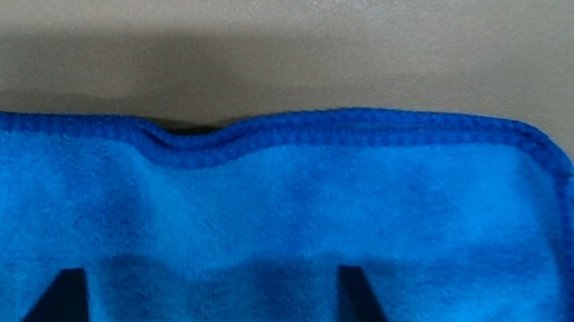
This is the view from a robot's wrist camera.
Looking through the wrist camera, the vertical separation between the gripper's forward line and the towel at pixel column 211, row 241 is 19 millimetres up.
